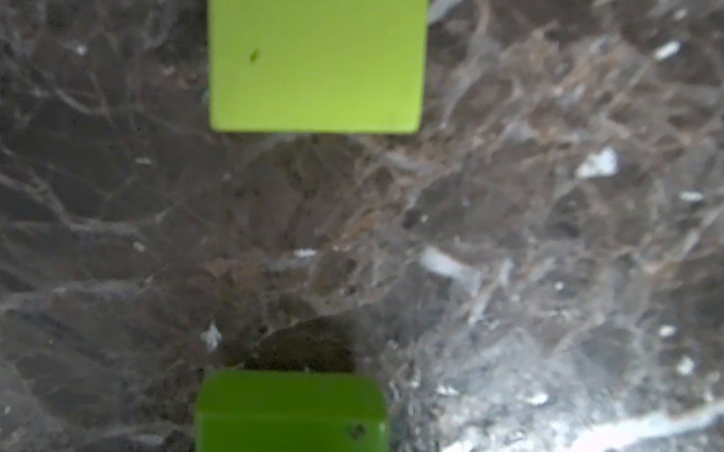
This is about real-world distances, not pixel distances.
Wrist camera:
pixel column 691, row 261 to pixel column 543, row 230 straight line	2.5 cm.
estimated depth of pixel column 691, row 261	9.8 cm.
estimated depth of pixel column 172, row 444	9.3 cm.
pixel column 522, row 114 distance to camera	9.2 cm.
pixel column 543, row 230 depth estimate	9.5 cm.
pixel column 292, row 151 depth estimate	8.8 cm.
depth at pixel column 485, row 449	9.9 cm.
